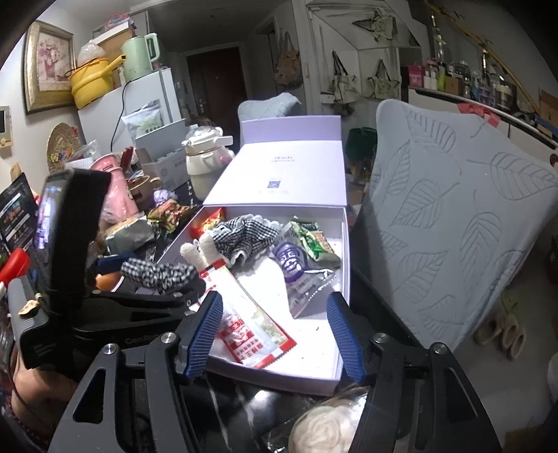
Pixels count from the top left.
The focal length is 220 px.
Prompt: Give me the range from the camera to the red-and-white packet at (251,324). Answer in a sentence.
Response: The distance from the camera to the red-and-white packet at (251,324) is 21.0 cm.

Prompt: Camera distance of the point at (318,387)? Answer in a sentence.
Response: By my estimate, the point at (318,387) is 13.7 cm from the camera.

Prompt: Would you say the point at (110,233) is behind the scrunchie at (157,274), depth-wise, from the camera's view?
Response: yes

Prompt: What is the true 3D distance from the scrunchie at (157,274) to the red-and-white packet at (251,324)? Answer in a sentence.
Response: As the crow flies, the scrunchie at (157,274) to the red-and-white packet at (251,324) is 10.8 cm.

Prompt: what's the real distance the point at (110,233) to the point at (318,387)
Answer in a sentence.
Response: In the real scene, the point at (110,233) and the point at (318,387) are separated by 41.8 cm, point to point.

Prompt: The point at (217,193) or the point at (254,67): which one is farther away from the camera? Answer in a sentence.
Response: Depth comparison of the point at (217,193) and the point at (254,67): the farther is the point at (254,67).

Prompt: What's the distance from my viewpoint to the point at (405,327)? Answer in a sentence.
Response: The image puts the point at (405,327) at a depth of 19.3 cm.

